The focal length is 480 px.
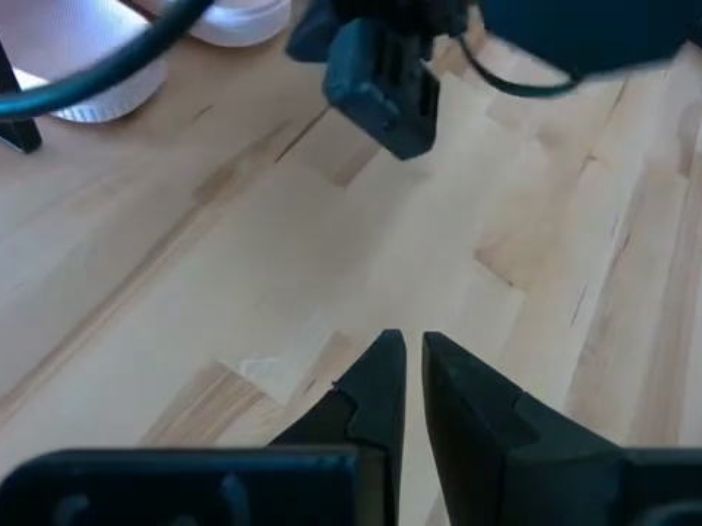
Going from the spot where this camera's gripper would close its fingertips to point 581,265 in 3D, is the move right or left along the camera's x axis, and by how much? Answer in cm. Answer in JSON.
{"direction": "right", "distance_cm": 15.3}

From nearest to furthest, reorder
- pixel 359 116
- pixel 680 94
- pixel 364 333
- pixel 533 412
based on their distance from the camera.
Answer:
1. pixel 533 412
2. pixel 359 116
3. pixel 364 333
4. pixel 680 94

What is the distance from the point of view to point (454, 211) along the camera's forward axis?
32.6cm

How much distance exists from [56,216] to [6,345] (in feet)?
0.23

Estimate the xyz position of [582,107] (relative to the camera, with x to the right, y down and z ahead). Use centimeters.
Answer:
(20.9, -14.1, 41.8)

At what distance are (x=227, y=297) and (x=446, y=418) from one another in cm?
19.9

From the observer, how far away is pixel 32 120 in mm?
254

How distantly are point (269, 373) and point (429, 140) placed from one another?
14.2 centimetres

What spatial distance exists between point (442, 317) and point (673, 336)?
0.604ft

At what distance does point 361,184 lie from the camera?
31.6cm

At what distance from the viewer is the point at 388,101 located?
0.19 m

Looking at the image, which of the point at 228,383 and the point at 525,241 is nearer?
the point at 228,383

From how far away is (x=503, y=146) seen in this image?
14.47 inches

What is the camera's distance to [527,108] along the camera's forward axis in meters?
0.40

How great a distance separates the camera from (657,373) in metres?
0.31

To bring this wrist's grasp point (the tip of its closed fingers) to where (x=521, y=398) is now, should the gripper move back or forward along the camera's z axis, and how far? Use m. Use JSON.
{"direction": "back", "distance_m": 0.038}

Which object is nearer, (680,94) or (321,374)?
(321,374)

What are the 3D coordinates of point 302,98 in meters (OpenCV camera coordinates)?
(-0.034, -0.116, 0.336)

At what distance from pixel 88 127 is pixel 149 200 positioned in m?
0.06

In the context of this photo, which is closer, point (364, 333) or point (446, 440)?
point (446, 440)

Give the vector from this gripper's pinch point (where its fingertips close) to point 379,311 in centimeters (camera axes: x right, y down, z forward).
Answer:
(0.2, 0.9, 17.1)

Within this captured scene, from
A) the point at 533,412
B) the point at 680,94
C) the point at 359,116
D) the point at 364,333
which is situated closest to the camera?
the point at 533,412

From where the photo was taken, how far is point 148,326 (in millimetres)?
243

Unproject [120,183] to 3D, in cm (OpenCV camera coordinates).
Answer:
(-13.0, -4.5, 27.2)

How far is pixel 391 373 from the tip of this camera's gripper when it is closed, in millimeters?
29

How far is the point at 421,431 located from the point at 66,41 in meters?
0.32

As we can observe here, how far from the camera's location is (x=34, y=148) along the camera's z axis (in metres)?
0.26
